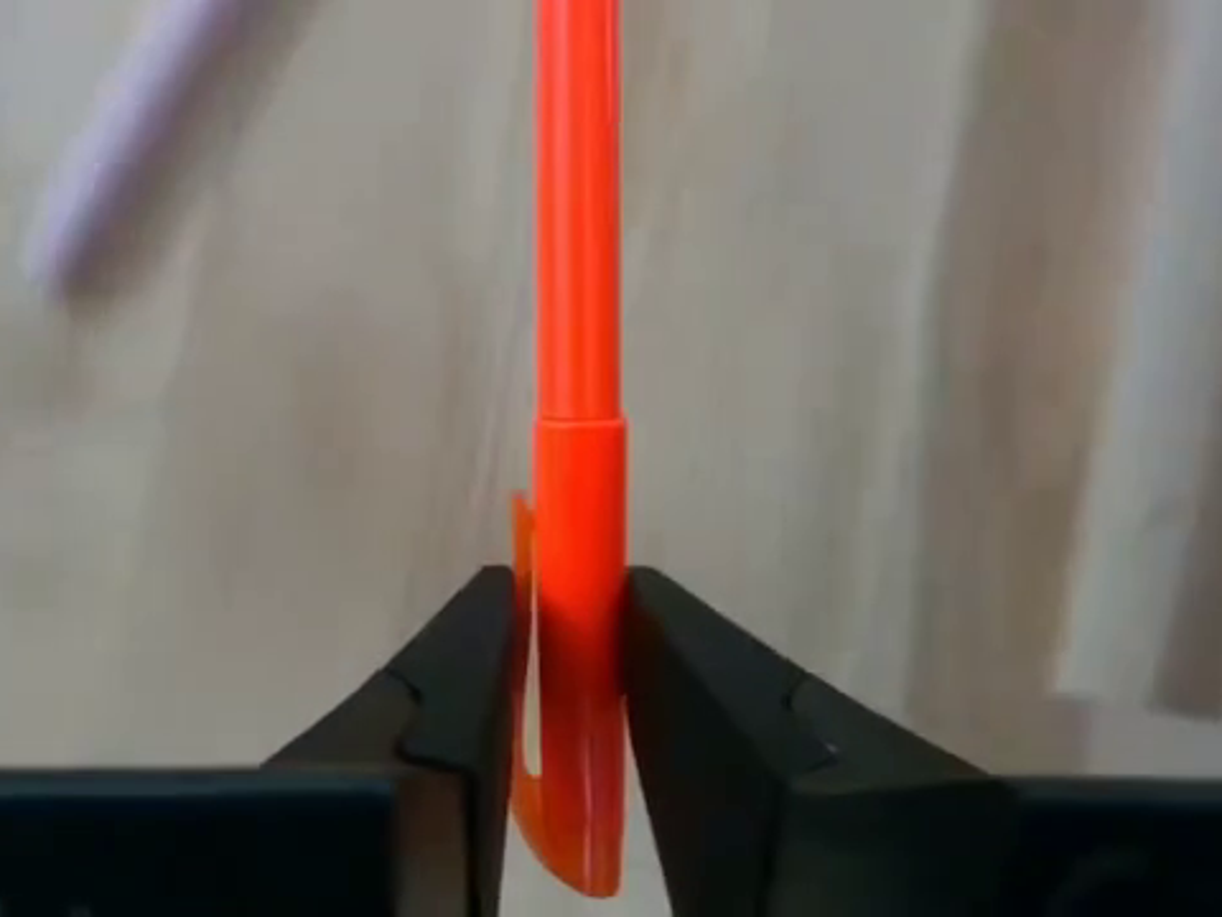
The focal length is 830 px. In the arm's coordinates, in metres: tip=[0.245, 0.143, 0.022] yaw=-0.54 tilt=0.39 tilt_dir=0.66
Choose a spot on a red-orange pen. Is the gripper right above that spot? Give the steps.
Red-orange pen: pixel (566, 801)
Going straight down, the gripper lands at: (583, 609)
Gap right in the image ~ -0.005 m
Gap up in the image ~ -0.021 m
Image right, in the arm's axes = (cos(yaw), sin(yaw)) = (cos(-0.54), sin(-0.54)) = (0.858, -0.514)
Image up, in the arm's axes = (-sin(yaw), cos(yaw)) = (0.514, 0.858)
Move = gap right * image right + gap up * image up = -0.005 * (0.858, -0.514) + (-0.021) * (0.514, 0.858) = (-0.015, -0.015) m
New position = tip + move = (0.245, 0.143) + (-0.015, -0.015) = (0.230, 0.128) m
Length of the move = sqrt((-0.015)**2 + (-0.015)**2) = 0.021 m
Lined up (within 0.02 m)? 0.021 >= 0.02, so no
